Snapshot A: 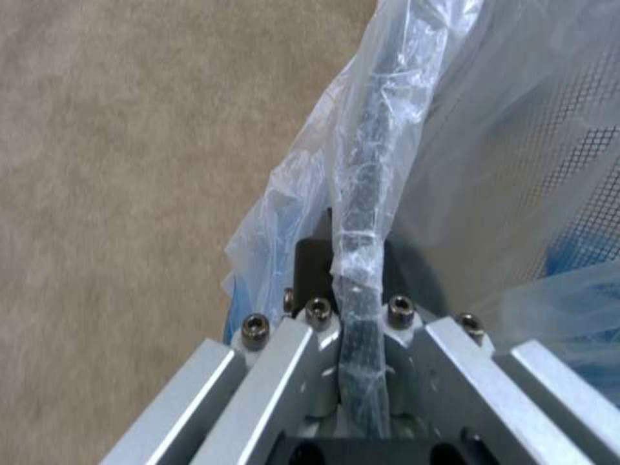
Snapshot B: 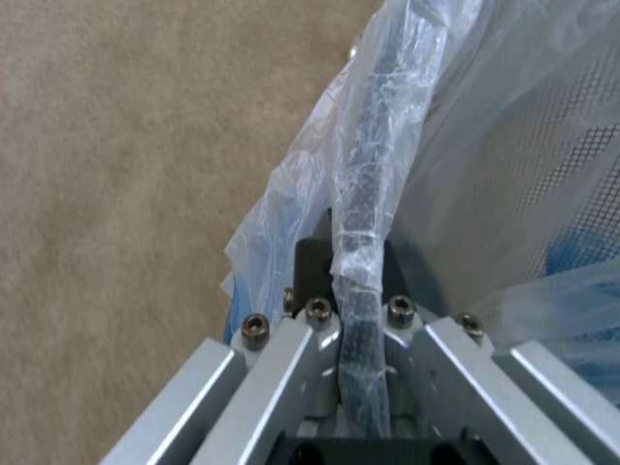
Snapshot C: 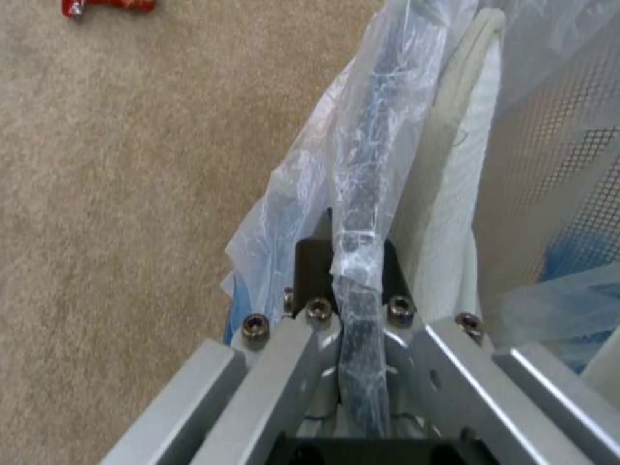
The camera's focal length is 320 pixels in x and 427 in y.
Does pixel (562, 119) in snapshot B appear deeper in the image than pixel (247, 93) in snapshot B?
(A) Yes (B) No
B
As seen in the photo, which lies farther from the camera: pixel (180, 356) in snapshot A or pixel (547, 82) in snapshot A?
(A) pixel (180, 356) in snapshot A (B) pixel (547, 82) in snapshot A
A
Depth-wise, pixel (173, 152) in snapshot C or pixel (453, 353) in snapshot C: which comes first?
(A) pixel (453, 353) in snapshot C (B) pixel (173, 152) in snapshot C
A
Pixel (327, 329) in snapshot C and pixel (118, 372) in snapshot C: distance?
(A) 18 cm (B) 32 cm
B
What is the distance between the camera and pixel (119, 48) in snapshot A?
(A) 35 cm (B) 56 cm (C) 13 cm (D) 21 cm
B
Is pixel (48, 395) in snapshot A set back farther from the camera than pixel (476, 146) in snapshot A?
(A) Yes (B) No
A
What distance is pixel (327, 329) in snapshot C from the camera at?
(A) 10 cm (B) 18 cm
A
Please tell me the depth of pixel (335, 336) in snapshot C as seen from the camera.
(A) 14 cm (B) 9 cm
B
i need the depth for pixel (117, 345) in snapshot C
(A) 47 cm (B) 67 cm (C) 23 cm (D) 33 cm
D
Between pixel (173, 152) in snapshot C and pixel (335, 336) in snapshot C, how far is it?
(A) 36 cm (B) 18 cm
A
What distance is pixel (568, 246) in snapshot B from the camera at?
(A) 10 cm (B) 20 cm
B
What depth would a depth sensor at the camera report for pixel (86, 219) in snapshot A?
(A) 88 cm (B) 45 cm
B
